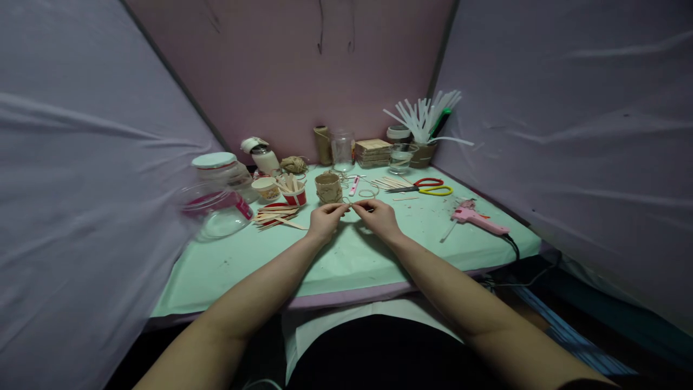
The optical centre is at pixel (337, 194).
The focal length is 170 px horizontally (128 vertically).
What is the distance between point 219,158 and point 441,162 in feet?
2.325

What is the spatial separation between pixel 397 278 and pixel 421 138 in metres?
0.557

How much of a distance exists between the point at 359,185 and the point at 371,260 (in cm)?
31.3

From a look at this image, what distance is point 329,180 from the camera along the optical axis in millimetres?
465

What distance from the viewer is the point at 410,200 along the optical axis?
500mm

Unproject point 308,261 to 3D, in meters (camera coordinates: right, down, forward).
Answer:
(-0.055, 0.169, 0.323)

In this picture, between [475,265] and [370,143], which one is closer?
[475,265]

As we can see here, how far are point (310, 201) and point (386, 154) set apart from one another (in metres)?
0.375

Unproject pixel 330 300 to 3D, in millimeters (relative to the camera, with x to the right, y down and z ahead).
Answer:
(-13, 250, 305)

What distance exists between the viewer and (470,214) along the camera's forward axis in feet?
1.345

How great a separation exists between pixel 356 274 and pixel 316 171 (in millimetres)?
502

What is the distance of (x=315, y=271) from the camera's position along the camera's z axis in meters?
0.336

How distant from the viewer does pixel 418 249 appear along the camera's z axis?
0.304 meters

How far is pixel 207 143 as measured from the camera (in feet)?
1.800

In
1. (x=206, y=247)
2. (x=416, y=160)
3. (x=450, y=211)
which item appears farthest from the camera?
(x=416, y=160)

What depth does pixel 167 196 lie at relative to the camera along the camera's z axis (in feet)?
1.206

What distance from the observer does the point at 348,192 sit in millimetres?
549

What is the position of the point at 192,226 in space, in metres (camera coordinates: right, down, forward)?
(-0.364, 0.106, 0.427)

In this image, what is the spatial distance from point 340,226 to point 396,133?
19.82 inches

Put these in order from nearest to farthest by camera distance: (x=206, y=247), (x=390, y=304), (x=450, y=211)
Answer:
(x=390, y=304)
(x=206, y=247)
(x=450, y=211)

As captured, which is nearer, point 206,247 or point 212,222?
point 206,247

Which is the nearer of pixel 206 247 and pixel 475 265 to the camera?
pixel 475 265

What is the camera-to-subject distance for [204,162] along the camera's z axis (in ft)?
1.381
